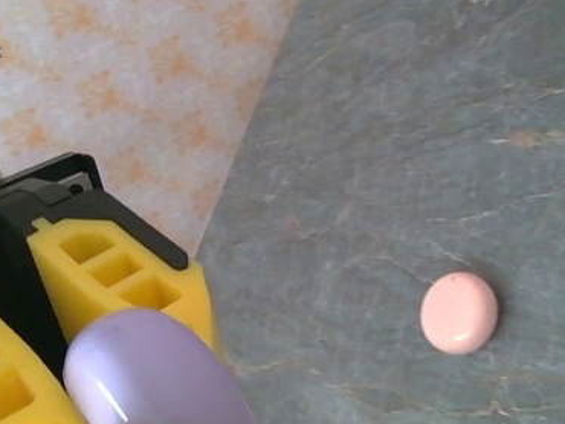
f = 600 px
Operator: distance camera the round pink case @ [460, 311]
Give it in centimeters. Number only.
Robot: 34.8
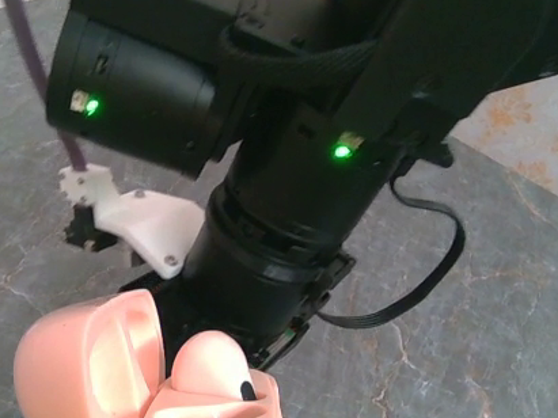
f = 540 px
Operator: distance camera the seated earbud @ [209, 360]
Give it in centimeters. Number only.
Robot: 8.1
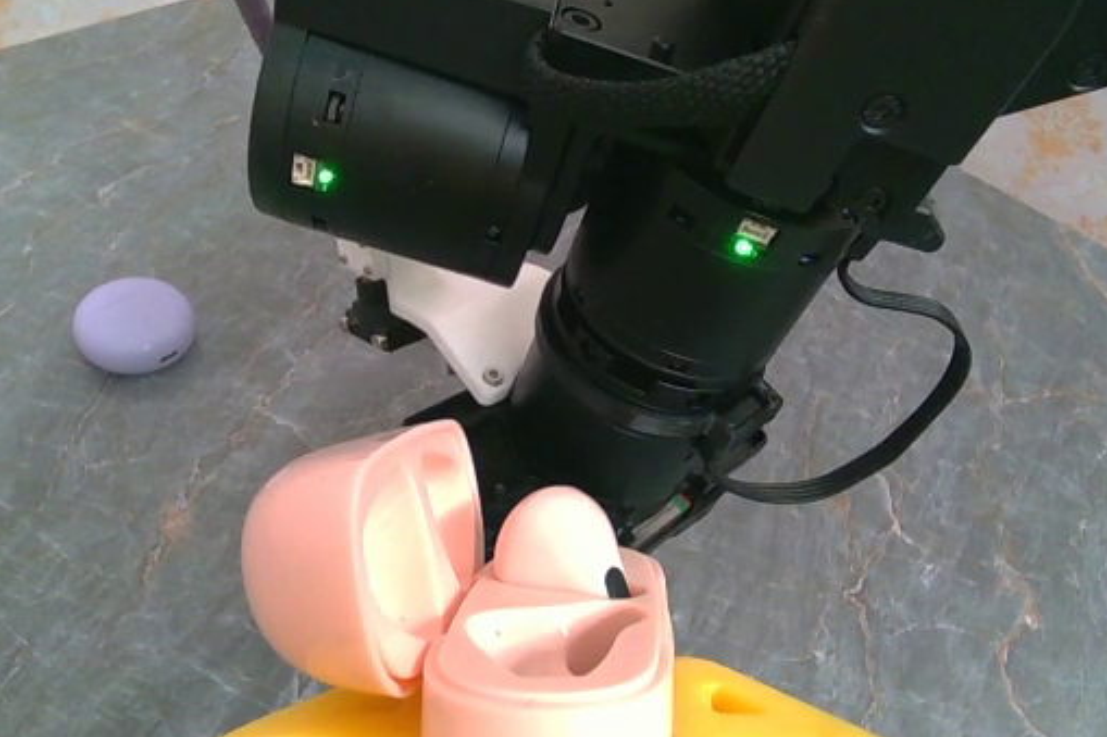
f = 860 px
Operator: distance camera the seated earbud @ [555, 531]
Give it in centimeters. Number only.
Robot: 8.4
